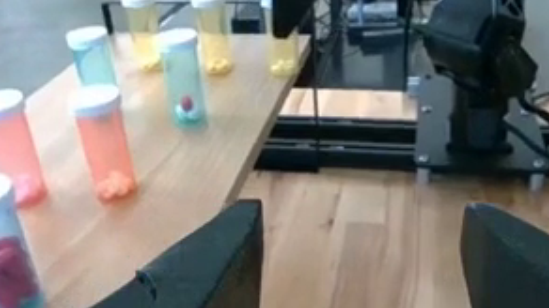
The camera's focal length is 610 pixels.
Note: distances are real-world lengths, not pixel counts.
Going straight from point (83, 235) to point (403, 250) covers 0.278 m.
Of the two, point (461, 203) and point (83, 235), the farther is point (461, 203).
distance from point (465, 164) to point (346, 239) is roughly 0.143 m
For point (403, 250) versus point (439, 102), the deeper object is point (439, 102).
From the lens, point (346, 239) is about 0.524 m away.
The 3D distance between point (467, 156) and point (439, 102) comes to 0.114 m.
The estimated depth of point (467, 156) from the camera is 0.578 m.
